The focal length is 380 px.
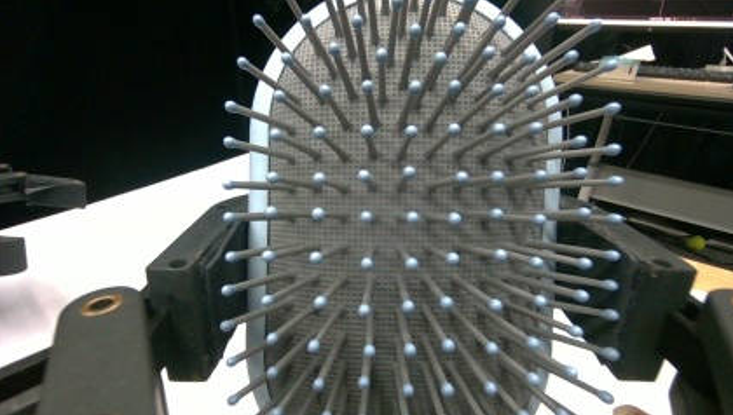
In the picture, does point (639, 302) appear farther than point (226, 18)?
No

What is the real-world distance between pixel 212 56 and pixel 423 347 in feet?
4.617

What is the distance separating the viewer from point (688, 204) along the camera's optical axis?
139.8cm

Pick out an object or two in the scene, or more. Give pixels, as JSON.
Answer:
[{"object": "hairbrush", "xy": [409, 215]}]

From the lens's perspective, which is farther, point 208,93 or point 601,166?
point 601,166

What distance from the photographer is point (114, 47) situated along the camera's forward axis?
1.033 meters

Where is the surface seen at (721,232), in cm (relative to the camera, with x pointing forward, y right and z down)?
(143.3, 135.4, 9.6)

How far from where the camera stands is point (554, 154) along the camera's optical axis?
0.085 metres

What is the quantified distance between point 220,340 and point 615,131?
1.765 metres

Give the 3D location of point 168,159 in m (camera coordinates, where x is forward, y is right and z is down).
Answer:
(1.226, -0.642, -0.156)

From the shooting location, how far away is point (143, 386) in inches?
1.85

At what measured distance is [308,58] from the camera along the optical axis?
9.3 cm

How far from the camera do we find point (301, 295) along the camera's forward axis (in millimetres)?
89

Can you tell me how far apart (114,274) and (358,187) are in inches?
14.11

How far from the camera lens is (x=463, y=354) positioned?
8.3 centimetres

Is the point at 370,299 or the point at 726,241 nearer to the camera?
the point at 370,299

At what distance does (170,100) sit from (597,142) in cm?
151.6

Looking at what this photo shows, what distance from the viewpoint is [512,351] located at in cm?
8.8
